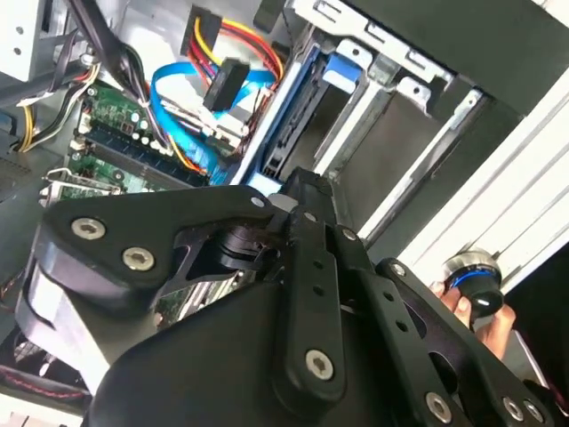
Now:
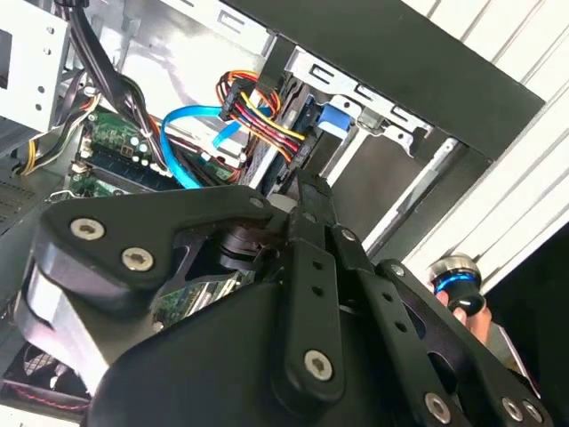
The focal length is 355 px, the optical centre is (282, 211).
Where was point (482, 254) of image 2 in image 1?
[502, 251]
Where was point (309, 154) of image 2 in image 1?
[313, 112]
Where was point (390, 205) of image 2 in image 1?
[404, 171]
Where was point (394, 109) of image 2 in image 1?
[409, 54]
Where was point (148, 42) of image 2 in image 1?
[150, 11]
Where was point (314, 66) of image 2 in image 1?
[318, 0]
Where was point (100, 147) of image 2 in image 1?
[100, 123]
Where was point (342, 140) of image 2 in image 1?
[351, 95]
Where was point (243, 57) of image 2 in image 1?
hidden
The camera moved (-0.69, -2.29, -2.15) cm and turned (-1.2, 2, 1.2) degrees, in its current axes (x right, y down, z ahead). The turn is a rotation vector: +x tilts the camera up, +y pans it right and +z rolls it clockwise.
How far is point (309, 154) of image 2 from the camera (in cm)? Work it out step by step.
Match in image 1: (313, 112)
Lens distortion: small
Without the rotation = (313, 112) rotated by (1.2, -2, -1.2) degrees = (299, 104)
Parallax in y = 104 - 154 = -50 px
Pixels from centre = 104 - 211 = -107 px
Depth = (focal length * move down - pixels from centre * move ahead) / parallax = (355 * (-2.29) - (-107) * (-2.15)) / (-50) = (-812.95 - 230.05) / (-50) = -1043 / (-50) = 20.9 cm
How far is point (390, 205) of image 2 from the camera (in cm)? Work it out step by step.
Match in image 1: (404, 171)
Lens distortion: small
Without the rotation = (404, 171) rotated by (1.2, -2, -1.2) degrees = (390, 162)
Parallax in y = 162 - 205 = -43 px
Pixels from centre = 162 - 211 = -49 px
Depth = (focal length * move down - pixels from centre * move ahead) / parallax = (355 * (-2.29) - (-49) * (-2.15)) / (-43) = (-812.95 - 105.35) / (-43) = -918.3 / (-43) = 21.4 cm
